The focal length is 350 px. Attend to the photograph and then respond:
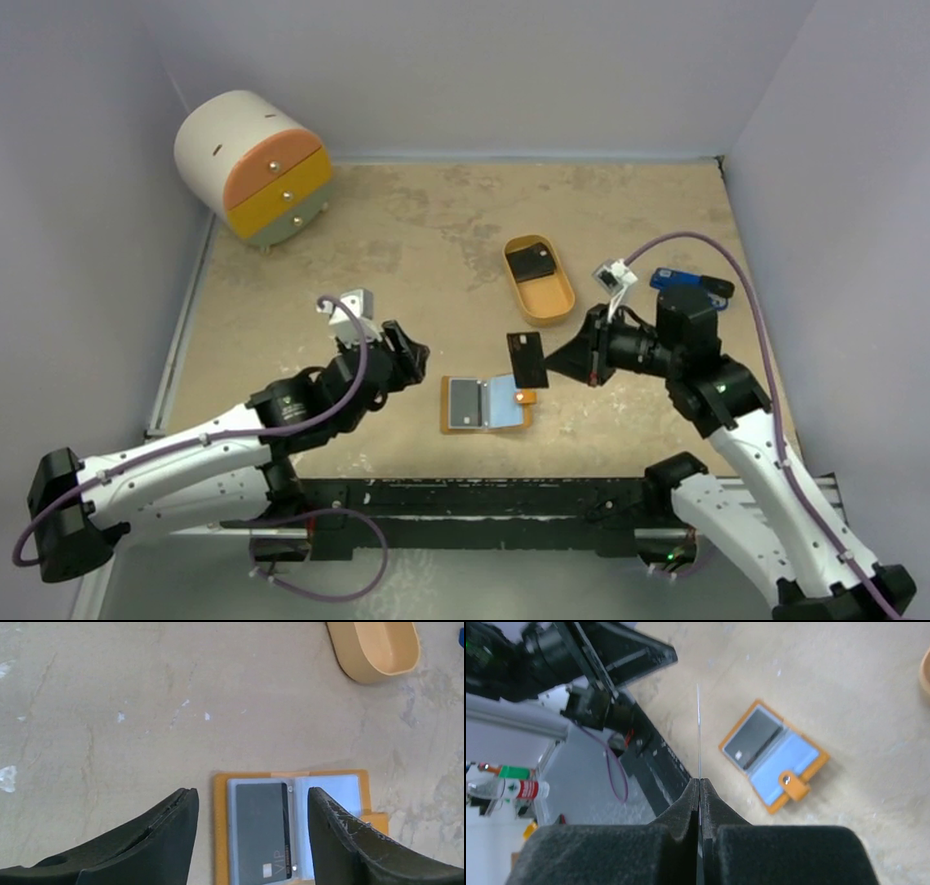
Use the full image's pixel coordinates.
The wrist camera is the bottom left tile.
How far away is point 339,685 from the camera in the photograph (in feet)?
1.240

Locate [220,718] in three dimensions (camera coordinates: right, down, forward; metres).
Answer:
(-0.010, -0.032, 0.313)

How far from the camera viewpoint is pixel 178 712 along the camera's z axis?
0.299 metres

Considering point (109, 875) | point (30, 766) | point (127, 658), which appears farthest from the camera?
point (127, 658)

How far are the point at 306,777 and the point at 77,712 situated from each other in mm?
202

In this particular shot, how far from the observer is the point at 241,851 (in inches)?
11.57

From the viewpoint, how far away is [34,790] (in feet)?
0.826

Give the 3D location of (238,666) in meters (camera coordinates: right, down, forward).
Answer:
(0.007, -0.083, 0.328)

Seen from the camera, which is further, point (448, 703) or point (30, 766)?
point (448, 703)

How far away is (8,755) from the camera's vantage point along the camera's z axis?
0.248 metres

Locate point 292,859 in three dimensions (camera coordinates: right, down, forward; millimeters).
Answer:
(56, 95, 314)

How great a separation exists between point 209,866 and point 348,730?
0.674 feet

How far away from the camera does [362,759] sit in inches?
14.90

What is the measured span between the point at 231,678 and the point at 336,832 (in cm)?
25.0

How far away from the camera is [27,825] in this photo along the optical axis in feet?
0.814

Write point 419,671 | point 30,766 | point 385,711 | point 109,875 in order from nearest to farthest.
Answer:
point 109,875
point 30,766
point 385,711
point 419,671

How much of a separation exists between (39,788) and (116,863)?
0.209m

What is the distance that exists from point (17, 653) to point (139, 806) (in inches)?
5.44

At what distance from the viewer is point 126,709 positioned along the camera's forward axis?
0.282 m

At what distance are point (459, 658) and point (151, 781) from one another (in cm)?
48.5

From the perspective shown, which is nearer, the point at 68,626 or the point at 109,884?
the point at 109,884

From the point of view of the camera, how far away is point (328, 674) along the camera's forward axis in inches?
14.66
